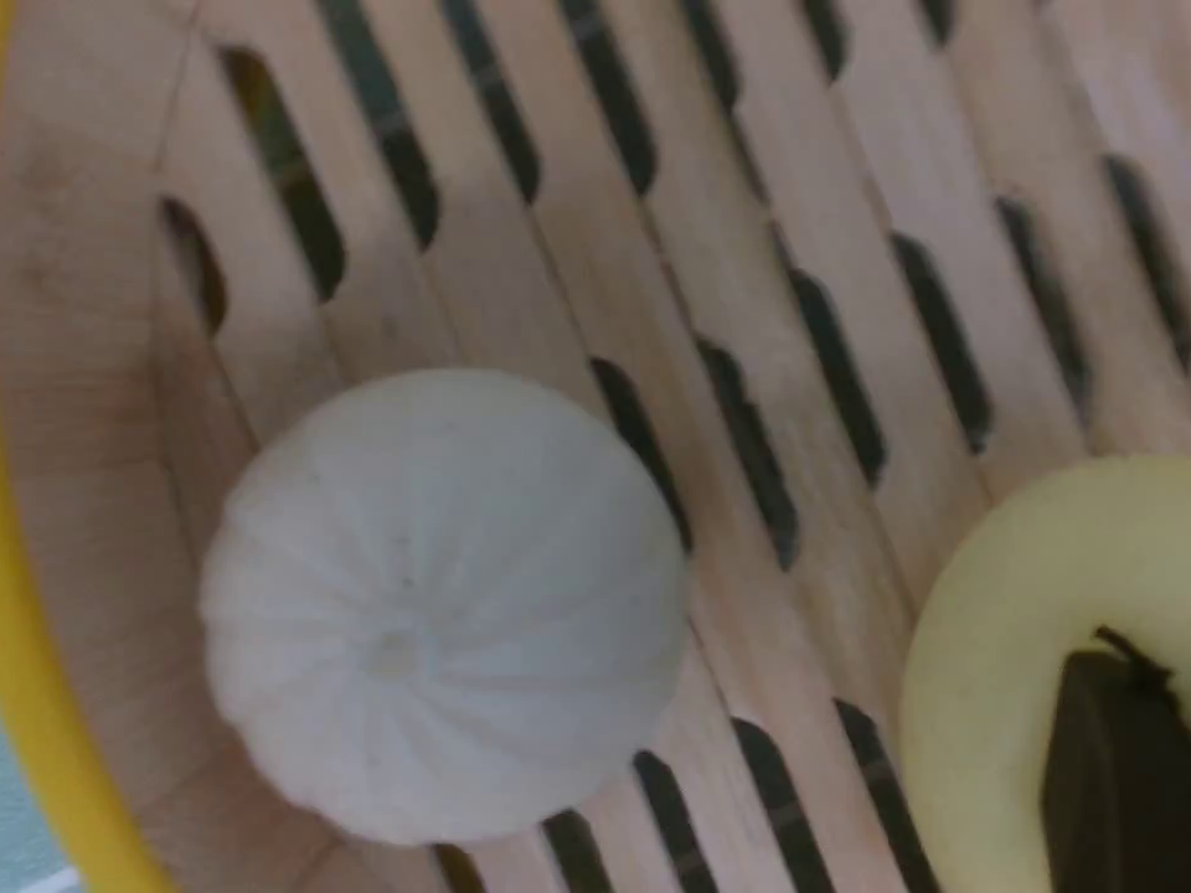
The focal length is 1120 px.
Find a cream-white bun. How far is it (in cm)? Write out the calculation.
Location: (441, 608)
Edges: (205, 636), (684, 578)
Apparent size = √((684 − 205)² + (636 − 578)²) = 482 px
True size ≈ 5.0 cm
Depth = focal length × true size / apparent size = 1120 × 5.0 / 482 = 11.6 cm
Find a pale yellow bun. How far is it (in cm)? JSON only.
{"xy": [1017, 608], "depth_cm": 11.2}
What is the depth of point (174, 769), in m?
0.12
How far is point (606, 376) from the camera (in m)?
0.15
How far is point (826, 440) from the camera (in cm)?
14.5
